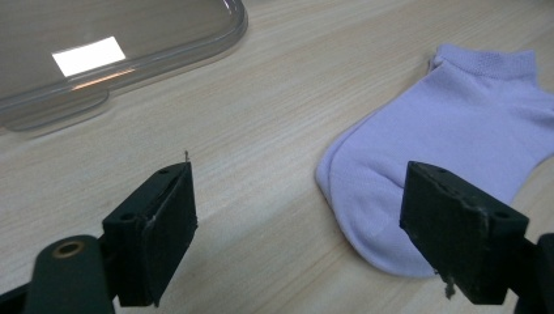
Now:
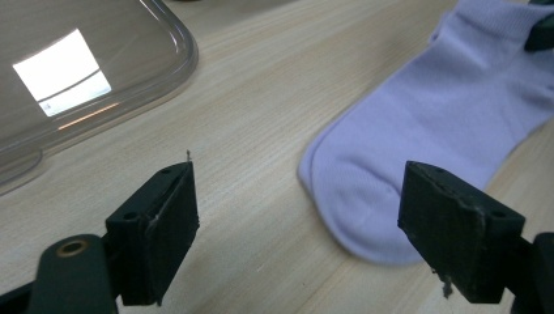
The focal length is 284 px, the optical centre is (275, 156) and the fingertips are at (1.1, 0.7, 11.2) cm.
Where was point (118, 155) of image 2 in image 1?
[172, 102]
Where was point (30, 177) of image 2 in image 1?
[96, 112]
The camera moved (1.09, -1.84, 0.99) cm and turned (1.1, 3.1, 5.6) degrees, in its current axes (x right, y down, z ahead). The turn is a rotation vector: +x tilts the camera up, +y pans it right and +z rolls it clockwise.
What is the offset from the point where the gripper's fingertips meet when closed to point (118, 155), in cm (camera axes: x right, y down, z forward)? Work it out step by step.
In image 1: (172, 102)
Lens distortion: small
Without the rotation = (172, 102) rotated by (-1.1, -3.1, -5.6) degrees = (150, 118)
Disparity in y = 118 - 155 = -37 px
Pixels from centre = 118 - 156 = -38 px
Depth = (focal length · move down - pixels from centre · move ahead) / disparity = (284 · (-1.84) - (-38) · 0.99) / (-37) = (-522.56 - (-37.62)) / (-37) = -484.94 / (-37) = 13.1 cm
Right of the camera = (x - centre x) · depth / focal length = (118 - 275) · 13.1 / 284 = -7.2 cm
Down from the camera = (y - centre y) · depth / focal length = (155 - 156) · 13.1 / 284 = 0.0 cm
Offset = (right, down, depth) - fingertips = (-7.2, 0.0, 13.1) - (1.1, 0.7, 11.2) = (-8.3, -0.7, 1.9) cm
Between the fingers? no
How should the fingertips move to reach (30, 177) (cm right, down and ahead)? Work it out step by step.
In image 1: (96, 112)
Lens distortion: small
Without the rotation = (96, 112) rotated by (-1.1, -3.1, -5.6) degrees = (71, 135)
Disparity in y = 135 - 177 = -42 px
Pixels from centre = 135 - 156 = -21 px
Depth = (focal length · move down - pixels from centre · move ahead) / disparity = (284 · (-1.84) - (-21) · 0.99) / (-42) = (-522.56 - (-20.79)) / (-42) = -501.77 / (-42) = 11.9 cm
Right of the camera = (x - centre x) · depth / focal length = (30 - 275) · 11.9 / 284 = -10.3 cm
Down from the camera = (y - centre y) · depth / focal length = (177 - 156) · 11.9 / 284 = 0.9 cm
Offset = (right, down, depth) - fingertips = (-10.3, 0.9, 11.9) - (1.1, 0.7, 11.2) = (-11.4, 0.2, 0.7) cm
Between the fingers? no
